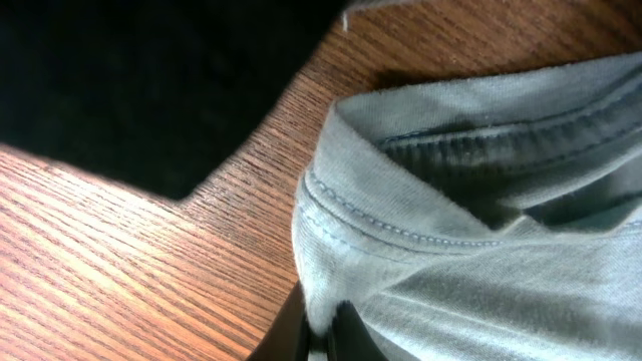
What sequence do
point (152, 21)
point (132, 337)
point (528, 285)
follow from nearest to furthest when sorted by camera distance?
point (152, 21)
point (528, 285)
point (132, 337)

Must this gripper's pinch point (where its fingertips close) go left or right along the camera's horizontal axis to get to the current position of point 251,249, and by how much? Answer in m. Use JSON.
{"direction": "left", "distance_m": 0.020}

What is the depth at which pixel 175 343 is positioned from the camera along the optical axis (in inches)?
4.48

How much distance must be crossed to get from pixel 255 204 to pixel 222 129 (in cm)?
2.2

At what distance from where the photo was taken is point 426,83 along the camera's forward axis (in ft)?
0.240

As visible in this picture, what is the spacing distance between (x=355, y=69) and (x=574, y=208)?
0.225ft

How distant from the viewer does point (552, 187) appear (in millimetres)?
80

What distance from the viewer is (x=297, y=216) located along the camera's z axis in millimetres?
87

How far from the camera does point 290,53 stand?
0.239 feet

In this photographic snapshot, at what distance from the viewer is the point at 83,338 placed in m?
0.118

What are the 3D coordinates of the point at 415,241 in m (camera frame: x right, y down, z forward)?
(0.025, 0.016, 0.086)

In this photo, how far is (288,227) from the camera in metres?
0.092

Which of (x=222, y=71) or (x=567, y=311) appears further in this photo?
(x=567, y=311)

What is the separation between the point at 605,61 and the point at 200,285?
4.77 inches

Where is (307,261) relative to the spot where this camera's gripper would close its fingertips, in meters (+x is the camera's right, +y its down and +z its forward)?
(-0.003, -0.012, -0.006)

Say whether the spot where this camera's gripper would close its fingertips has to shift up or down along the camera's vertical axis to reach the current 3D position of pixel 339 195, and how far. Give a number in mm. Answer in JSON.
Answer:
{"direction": "up", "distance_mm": 30}

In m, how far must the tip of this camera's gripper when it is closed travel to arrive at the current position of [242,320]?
0.030

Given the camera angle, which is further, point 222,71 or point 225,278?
point 225,278

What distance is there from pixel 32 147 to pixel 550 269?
149 mm

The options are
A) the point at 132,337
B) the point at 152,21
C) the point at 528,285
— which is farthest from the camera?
the point at 132,337

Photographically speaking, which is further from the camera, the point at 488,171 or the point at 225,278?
the point at 225,278

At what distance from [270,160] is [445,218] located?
0.157ft

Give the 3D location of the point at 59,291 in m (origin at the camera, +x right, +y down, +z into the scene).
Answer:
(-0.089, 0.037, 0.110)

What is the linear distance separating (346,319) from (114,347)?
0.100 m

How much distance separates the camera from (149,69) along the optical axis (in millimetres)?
74

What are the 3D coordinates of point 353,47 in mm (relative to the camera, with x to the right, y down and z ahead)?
(7, -30, 72)

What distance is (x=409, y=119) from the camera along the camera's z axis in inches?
3.04
